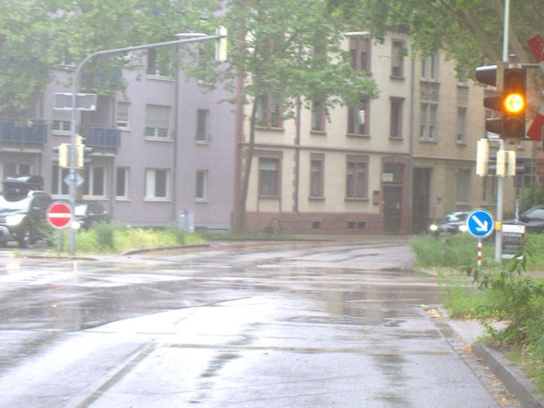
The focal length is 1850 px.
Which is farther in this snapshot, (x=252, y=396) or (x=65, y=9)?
(x=65, y=9)

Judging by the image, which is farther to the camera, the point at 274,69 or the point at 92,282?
the point at 274,69

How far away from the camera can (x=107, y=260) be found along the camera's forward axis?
4523 cm

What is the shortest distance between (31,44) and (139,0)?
14.4 ft

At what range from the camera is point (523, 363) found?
16.5m

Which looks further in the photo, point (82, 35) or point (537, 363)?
point (82, 35)

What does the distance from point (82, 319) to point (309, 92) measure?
33865 mm

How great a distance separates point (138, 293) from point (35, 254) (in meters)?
2.75

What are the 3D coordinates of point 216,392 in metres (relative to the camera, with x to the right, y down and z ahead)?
(-0.45, 1.51, 14.87)

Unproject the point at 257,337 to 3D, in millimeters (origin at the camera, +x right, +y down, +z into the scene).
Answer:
(-158, 1444, 20204)

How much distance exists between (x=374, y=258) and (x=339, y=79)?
118 feet

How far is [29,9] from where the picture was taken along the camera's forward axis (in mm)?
67864

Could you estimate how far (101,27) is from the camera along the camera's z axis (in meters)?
66.3

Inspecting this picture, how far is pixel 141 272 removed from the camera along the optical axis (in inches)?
1788

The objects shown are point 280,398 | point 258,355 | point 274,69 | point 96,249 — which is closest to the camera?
point 280,398

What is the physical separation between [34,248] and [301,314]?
22.1 m

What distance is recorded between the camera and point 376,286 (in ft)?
140

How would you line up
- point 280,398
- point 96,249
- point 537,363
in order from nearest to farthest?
1. point 280,398
2. point 537,363
3. point 96,249

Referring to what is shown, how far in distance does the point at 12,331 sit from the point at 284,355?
27.4 metres

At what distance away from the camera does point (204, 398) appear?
14.5m

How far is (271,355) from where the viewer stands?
60.0 feet

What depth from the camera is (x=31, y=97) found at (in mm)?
77070

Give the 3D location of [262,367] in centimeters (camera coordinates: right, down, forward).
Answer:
(-9, 149, 1697)
